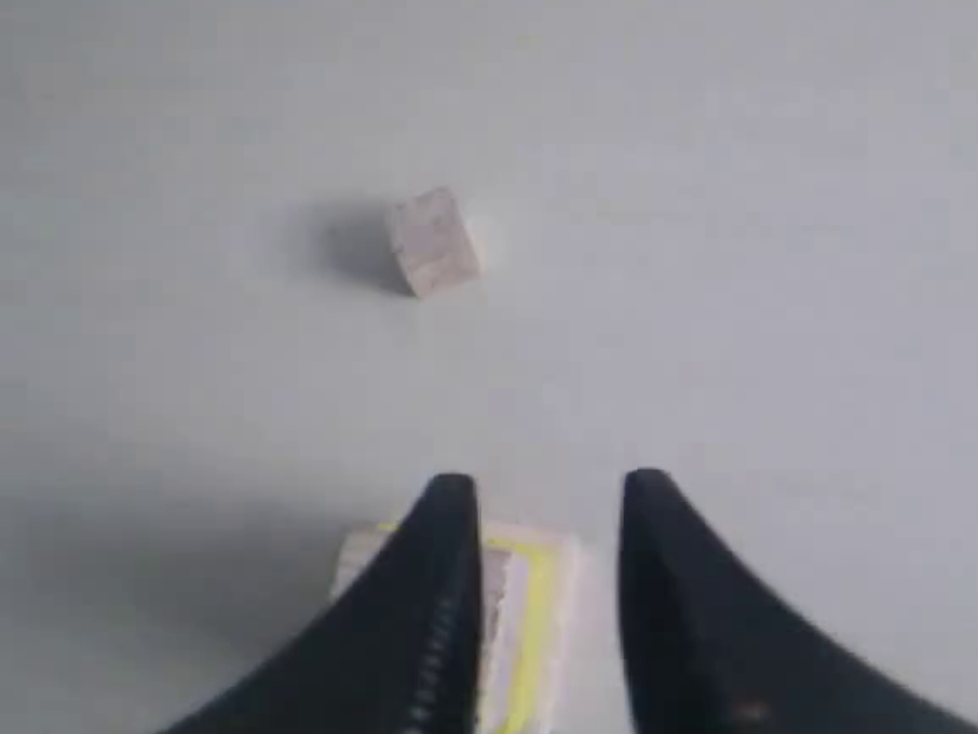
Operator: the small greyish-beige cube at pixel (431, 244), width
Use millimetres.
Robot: Roughly 39 millimetres.
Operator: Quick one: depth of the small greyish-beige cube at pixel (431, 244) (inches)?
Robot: Maybe 17.3 inches.
